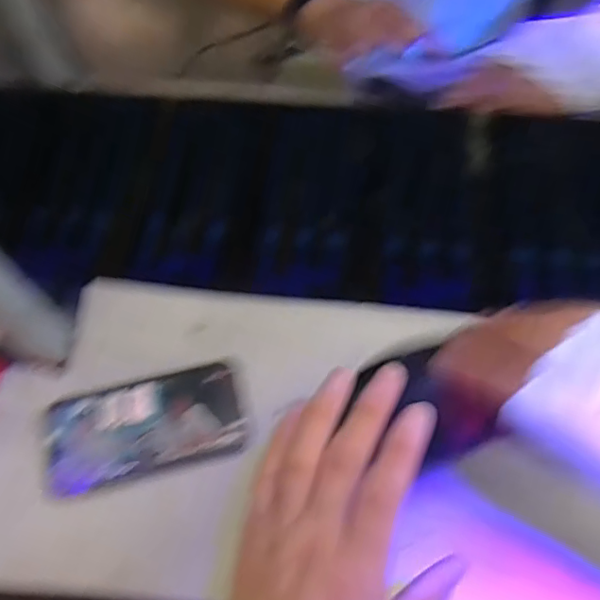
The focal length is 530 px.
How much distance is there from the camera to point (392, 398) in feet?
0.904

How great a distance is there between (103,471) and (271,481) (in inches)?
7.46

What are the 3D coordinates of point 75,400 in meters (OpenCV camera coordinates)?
(-0.185, 0.083, 0.437)

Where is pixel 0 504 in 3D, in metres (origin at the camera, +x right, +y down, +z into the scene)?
(-0.232, 0.158, 0.410)

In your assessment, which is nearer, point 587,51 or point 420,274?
point 587,51

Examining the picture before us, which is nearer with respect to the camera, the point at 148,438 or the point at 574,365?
the point at 574,365

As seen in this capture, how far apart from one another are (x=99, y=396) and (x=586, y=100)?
42.9 cm

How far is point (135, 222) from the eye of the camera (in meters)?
0.625

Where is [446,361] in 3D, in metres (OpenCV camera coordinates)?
(0.089, 0.037, 0.325)

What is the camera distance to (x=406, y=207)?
622 mm

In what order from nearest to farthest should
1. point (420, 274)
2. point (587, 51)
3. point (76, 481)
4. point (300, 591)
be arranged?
point (300, 591), point (587, 51), point (76, 481), point (420, 274)

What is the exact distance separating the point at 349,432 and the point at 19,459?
298 mm

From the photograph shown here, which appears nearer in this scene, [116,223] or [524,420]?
[524,420]

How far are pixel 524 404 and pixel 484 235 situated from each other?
1.185 feet

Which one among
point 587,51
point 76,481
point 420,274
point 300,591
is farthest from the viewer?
point 420,274

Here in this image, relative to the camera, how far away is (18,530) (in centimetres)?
40.0

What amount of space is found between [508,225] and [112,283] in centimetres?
43.4

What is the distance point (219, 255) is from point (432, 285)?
0.236m

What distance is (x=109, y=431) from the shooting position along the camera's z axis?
16.83 inches

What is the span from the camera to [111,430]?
428 mm

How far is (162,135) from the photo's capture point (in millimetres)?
627

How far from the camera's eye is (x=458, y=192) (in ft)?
2.032

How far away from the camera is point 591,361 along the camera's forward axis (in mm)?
268
